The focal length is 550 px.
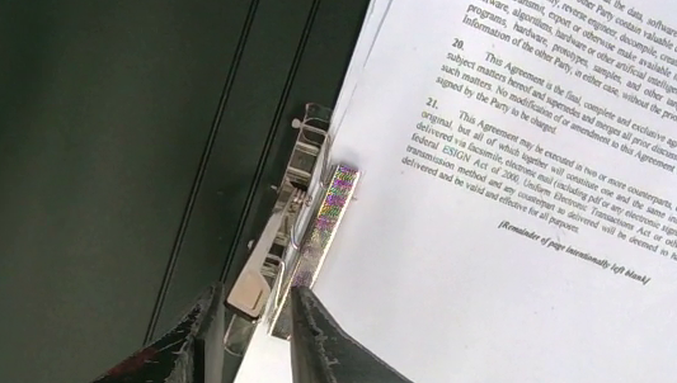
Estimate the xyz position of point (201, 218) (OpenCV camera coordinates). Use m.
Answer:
(-0.051, 0.010, 0.197)

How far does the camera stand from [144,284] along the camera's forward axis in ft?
0.65

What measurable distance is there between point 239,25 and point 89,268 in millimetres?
103

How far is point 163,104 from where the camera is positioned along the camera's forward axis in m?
0.19

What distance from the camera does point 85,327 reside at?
7.70 inches

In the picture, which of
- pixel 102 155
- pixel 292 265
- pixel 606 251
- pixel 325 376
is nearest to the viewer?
pixel 325 376

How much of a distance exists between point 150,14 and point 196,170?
5.5 cm

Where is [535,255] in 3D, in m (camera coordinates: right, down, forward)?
(0.077, 0.026, 0.226)

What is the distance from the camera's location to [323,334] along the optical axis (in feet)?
0.34

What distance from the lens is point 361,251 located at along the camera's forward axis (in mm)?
211

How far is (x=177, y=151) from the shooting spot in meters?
0.19

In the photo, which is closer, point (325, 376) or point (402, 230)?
point (325, 376)

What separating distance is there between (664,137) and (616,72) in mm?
33

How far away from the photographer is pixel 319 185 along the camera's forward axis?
0.666ft

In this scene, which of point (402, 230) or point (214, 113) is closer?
point (214, 113)

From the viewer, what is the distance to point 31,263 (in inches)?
7.38

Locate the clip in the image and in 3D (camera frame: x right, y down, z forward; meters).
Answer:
(304, 209), at (-0.013, 0.007, 0.204)

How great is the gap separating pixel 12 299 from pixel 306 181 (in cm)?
11.8
